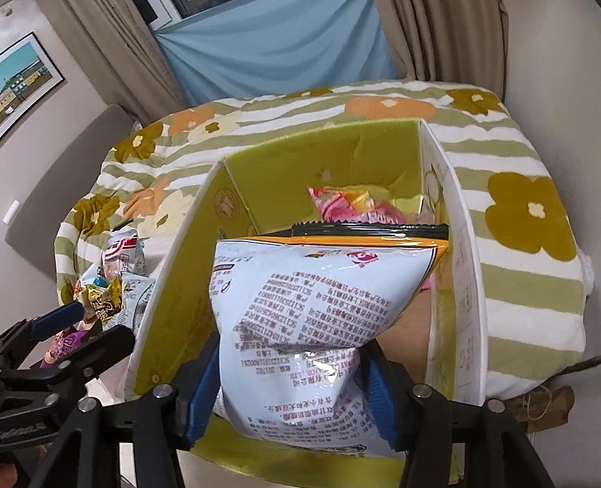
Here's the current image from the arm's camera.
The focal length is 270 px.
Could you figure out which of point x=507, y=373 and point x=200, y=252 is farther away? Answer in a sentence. I'd go with point x=507, y=373.
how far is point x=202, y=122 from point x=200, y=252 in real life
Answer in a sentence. The distance is about 114.3cm.
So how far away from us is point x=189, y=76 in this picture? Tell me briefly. Roughly 133.8cm.
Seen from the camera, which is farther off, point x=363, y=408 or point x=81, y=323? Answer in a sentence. That's point x=81, y=323.
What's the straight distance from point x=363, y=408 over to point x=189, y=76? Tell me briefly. ~182.9cm
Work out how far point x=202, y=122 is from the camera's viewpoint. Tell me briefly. 116.4cm from the camera.
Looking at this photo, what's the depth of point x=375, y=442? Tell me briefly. 7.8cm or so.
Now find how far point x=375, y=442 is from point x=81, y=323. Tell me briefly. Looks like 60.4cm.
